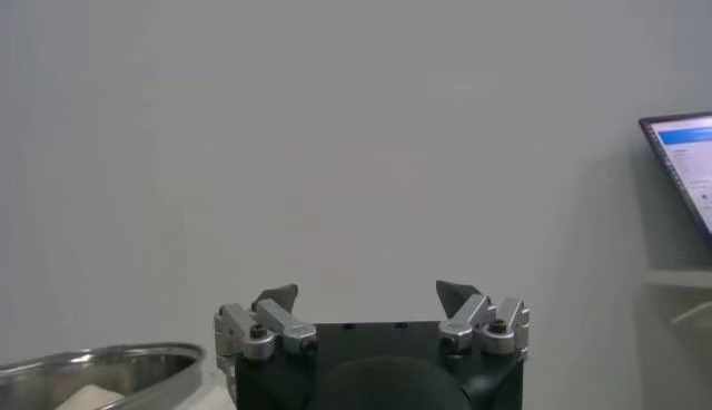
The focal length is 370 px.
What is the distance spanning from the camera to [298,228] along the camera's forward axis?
23.11 inches

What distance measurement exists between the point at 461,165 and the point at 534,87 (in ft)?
0.626

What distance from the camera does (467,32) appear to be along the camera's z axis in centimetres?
62.4

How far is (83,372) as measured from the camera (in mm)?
400

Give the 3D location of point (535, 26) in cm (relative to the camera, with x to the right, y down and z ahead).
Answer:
(30.9, -32.2, 63.2)

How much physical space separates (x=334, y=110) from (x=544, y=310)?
47.0 centimetres

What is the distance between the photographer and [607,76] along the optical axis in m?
0.634

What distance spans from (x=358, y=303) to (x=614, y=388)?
0.432 meters

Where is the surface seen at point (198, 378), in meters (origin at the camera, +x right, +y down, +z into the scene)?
(-0.128, 0.133, 0.291)

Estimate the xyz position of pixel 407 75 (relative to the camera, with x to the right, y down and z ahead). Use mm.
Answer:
(83, -228, 613)

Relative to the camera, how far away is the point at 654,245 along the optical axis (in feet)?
1.994

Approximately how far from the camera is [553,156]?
0.614 meters

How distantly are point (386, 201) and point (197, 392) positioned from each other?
0.388 m

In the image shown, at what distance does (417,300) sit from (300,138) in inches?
12.61

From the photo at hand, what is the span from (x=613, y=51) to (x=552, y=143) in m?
0.206

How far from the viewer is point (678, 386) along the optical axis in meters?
0.584

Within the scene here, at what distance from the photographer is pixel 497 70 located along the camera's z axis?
2.039 feet

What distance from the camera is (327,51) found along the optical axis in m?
0.611
